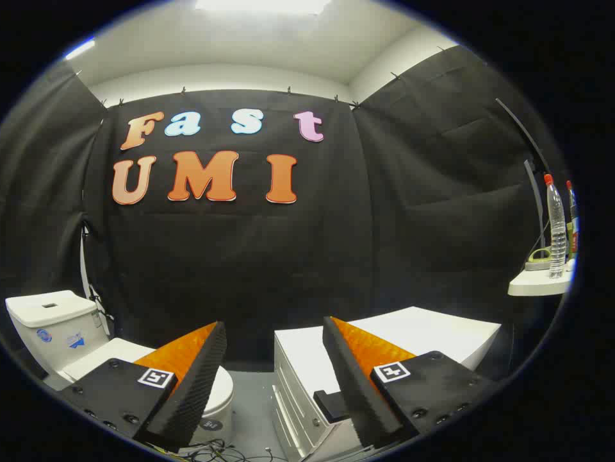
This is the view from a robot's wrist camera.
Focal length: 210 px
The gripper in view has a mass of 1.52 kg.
What distance separates the white drawer cabinet at 434,337 from the camera?
Answer: 430mm.
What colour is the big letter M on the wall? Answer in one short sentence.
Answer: The letter M is orange.
Distance of the surface at 218,164 relative to the surface at 250,121?
Answer: 437mm.
In three-dimensional space, how far apart are the surface at 230,151 and the white drawer cabinet at 434,337?
Answer: 1408mm.
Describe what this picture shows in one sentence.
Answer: A fisheye view past two gripper fingers shows a room with dark curtains, letters spelling "Fast UMI", a toilet, a cabinet and some bottles on a shelf.
In this picture, how far from the camera is the surface at 233,223?
Answer: 1132mm.
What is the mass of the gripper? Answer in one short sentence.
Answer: The gripper's mass is 1.52 kg.
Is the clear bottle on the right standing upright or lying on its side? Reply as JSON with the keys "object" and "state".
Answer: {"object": "clear bottle", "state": "upright"}
